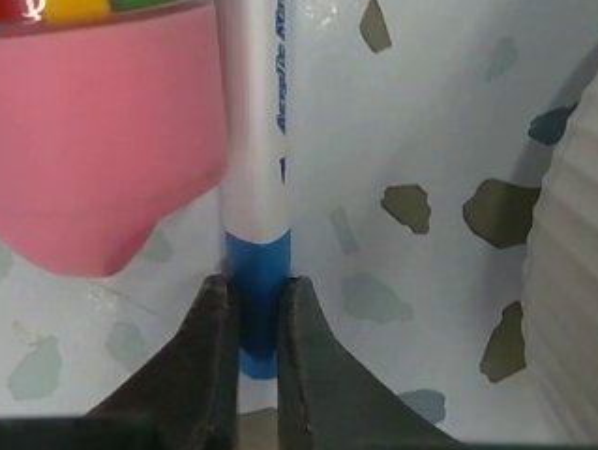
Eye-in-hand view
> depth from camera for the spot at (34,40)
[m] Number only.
0.091
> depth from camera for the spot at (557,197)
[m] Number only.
0.123
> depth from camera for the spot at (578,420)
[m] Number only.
0.110
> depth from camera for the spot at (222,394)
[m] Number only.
0.091
